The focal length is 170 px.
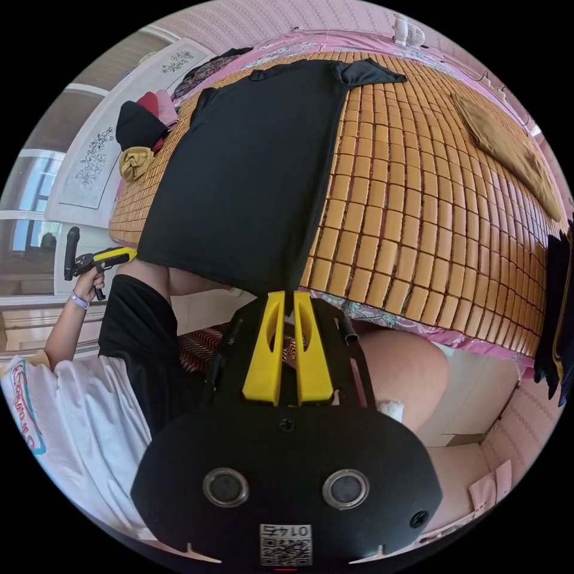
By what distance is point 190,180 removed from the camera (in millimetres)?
255

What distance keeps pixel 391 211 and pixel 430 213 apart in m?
0.050

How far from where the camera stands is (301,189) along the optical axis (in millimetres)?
187

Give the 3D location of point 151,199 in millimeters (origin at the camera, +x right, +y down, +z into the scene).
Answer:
(-374, -254, 324)

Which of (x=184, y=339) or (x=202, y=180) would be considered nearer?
(x=202, y=180)

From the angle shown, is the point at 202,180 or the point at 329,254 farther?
the point at 202,180

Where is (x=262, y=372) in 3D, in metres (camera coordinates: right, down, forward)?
(-0.011, 0.033, 0.065)

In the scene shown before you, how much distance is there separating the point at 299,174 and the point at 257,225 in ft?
0.289

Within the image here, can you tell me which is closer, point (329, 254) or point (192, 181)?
point (329, 254)

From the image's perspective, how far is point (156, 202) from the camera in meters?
0.294

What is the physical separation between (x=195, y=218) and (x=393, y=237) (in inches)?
11.71

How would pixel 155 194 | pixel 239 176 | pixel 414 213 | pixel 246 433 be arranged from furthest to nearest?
pixel 155 194 > pixel 239 176 > pixel 414 213 > pixel 246 433

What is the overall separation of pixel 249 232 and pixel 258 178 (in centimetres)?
8.4

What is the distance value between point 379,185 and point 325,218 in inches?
3.18

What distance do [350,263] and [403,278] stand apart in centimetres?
6.2

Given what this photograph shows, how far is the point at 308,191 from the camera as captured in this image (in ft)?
0.603

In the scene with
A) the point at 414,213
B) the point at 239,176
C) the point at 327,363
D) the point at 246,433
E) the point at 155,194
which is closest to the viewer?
the point at 246,433

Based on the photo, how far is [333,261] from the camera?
18.1 cm

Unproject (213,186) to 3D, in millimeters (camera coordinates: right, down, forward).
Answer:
(-128, -179, 235)

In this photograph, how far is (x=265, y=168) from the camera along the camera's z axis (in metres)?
0.201

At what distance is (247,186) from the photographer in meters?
0.213

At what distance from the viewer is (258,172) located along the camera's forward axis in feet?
0.675

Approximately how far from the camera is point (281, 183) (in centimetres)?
19.5
